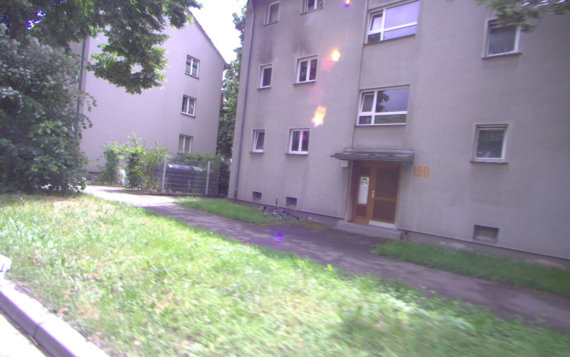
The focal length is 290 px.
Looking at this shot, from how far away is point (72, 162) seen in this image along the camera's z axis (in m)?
8.71

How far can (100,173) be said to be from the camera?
1702cm

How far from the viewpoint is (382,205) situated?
10.1 metres

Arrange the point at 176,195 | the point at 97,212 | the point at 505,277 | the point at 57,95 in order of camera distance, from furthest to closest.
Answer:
the point at 176,195 > the point at 57,95 > the point at 97,212 > the point at 505,277

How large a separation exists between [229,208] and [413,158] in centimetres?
662

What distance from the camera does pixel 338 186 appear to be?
10.5m

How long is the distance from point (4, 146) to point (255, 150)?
823 cm

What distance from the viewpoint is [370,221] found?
10319mm

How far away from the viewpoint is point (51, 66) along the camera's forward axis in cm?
850

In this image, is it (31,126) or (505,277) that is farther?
(31,126)

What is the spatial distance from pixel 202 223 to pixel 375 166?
6101 millimetres

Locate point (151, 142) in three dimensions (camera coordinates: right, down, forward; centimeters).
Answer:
(-886, -276, 1927)

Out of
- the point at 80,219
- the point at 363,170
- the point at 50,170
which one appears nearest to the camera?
the point at 80,219

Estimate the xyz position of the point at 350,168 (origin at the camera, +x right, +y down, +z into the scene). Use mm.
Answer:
(2250, -605, 10323)

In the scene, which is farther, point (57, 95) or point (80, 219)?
point (57, 95)

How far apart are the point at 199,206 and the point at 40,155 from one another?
15.4 feet

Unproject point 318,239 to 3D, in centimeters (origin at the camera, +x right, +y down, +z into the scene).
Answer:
(87, 137, 796)

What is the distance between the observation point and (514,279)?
216 inches

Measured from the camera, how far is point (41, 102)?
28.6ft

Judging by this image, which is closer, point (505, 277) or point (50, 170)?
point (505, 277)

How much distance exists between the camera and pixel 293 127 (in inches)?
465

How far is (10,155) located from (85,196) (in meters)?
2.11

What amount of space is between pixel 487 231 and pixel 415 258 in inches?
124
